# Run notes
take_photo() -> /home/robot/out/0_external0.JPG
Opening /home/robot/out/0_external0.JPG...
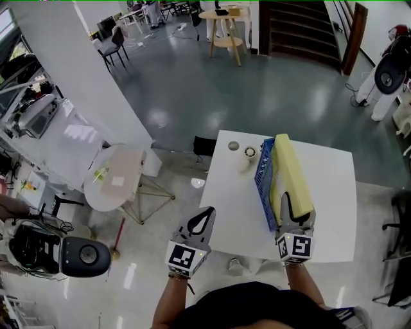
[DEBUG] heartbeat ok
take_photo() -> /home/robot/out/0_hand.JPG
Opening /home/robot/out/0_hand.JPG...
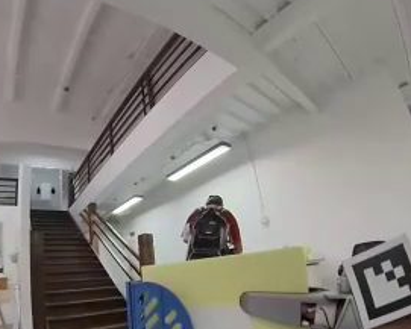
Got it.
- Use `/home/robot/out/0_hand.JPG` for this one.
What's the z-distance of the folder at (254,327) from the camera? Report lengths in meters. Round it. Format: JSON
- {"answer_m": 0.2}
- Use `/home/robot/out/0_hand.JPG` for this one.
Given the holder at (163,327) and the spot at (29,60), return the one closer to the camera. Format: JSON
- {"answer": "holder at (163,327)"}
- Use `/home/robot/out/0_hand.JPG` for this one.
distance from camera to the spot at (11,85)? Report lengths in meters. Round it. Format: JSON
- {"answer_m": 5.3}
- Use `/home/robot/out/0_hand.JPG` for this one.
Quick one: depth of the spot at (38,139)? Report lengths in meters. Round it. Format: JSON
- {"answer_m": 6.1}
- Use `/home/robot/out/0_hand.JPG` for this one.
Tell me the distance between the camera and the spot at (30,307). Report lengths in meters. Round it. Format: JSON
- {"answer_m": 1.4}
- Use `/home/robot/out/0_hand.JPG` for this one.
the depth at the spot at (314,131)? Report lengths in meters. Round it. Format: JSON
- {"answer_m": 2.9}
